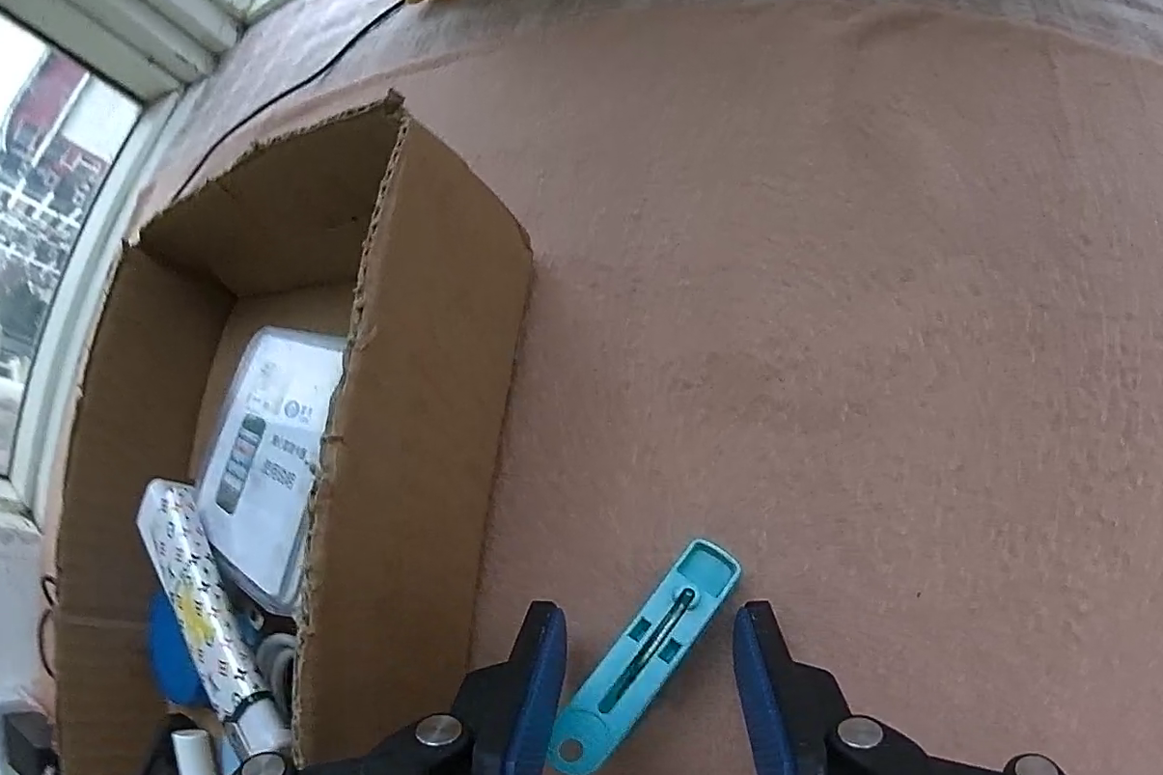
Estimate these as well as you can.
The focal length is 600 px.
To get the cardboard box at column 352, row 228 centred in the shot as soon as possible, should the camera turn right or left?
left
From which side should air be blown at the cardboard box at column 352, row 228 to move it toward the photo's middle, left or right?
left
